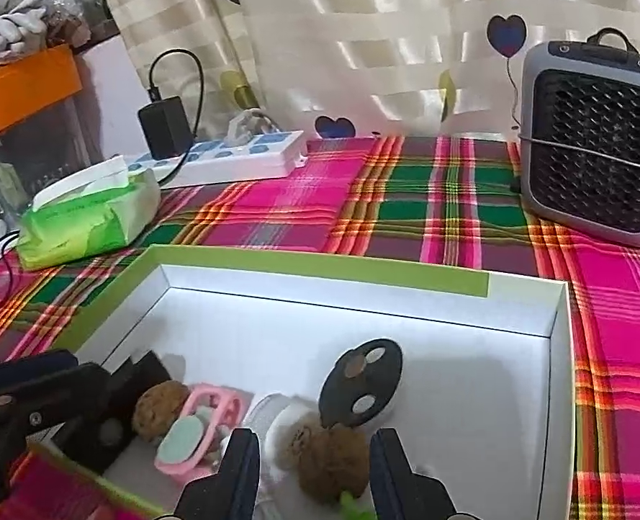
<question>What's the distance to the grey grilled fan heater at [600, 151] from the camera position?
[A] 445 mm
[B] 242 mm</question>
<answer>[B]</answer>
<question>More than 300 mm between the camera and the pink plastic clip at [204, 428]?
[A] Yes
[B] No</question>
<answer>[B]</answer>
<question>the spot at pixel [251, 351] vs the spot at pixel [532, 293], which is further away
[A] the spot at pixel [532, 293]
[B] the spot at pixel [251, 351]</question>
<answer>[B]</answer>
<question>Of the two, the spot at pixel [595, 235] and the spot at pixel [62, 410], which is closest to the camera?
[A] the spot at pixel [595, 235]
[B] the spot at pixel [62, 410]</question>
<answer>[B]</answer>
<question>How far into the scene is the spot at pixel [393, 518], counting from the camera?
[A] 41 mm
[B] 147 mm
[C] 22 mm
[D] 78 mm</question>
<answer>[D]</answer>
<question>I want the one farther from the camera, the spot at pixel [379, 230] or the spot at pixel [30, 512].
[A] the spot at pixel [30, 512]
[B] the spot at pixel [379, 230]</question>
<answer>[B]</answer>
